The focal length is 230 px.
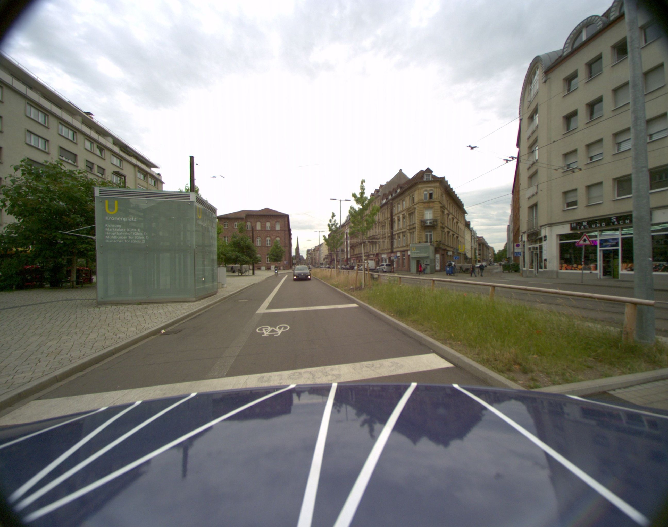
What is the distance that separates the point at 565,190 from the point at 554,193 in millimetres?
810

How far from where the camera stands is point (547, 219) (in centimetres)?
1945

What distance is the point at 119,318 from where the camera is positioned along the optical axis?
24.2 feet

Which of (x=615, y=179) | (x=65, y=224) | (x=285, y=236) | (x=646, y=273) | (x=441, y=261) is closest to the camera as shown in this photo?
(x=646, y=273)

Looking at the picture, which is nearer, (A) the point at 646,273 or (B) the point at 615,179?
(A) the point at 646,273

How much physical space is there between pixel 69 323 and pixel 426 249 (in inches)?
1363

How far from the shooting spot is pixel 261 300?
11.2m

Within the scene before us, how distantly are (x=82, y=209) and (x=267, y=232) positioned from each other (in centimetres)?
5656

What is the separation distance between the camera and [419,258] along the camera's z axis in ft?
114

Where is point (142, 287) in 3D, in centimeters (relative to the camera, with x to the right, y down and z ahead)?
(-737, 82, 895)

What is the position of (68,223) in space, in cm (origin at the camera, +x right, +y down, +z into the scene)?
(-1487, -239, 1308)

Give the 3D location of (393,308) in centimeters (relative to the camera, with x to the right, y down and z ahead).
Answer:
(171, 123, 684)

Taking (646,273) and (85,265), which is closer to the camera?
(646,273)

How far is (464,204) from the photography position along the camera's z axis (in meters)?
63.8

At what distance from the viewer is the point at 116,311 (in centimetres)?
846

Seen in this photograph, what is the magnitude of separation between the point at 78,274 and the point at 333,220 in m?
19.5

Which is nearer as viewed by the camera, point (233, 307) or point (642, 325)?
point (642, 325)

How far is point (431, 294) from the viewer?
25.2 ft

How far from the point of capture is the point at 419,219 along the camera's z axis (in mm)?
39954

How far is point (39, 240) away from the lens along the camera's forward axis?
45.1 feet

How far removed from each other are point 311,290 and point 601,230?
2043 cm

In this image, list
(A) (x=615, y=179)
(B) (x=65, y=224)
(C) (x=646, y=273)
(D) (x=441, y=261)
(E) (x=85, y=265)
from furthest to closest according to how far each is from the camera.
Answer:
(D) (x=441, y=261) > (E) (x=85, y=265) > (A) (x=615, y=179) > (B) (x=65, y=224) > (C) (x=646, y=273)

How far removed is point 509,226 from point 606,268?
66111 millimetres
